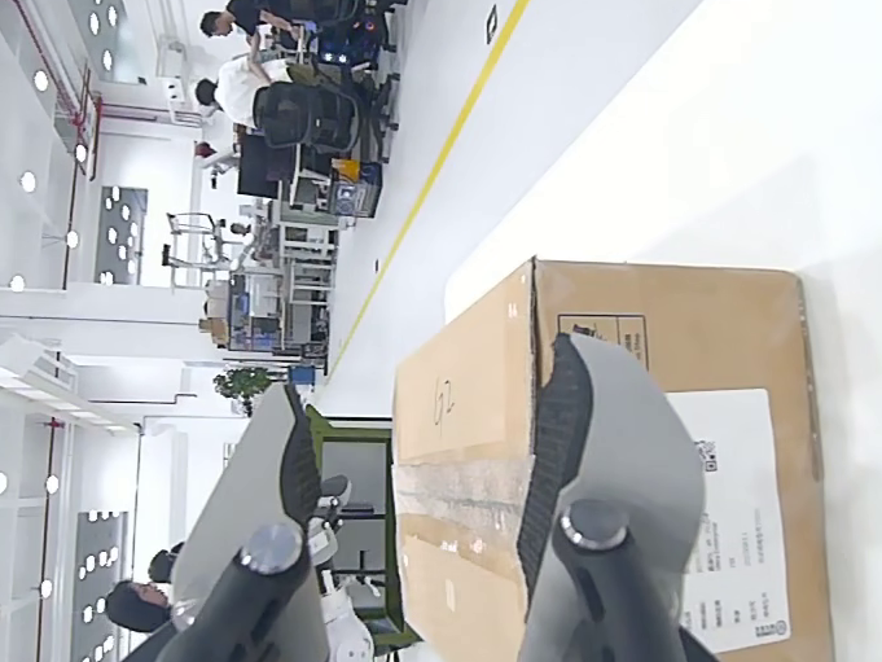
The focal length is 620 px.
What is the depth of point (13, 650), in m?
5.938
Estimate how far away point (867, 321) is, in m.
0.297
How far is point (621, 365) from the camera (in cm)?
10.3
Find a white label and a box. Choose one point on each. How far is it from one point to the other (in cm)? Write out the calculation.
White label: at (735, 574), depth ≈ 30.6 cm
Box: at (723, 337), depth ≈ 31.6 cm
Gap across the image ≈ 12.0 cm
Depth gap = 31.6 − 30.6 = 1.0 cm
Distance = √(gap across the image² + depth gap²) = √(12.0² + 1.0²) = 12.0 cm
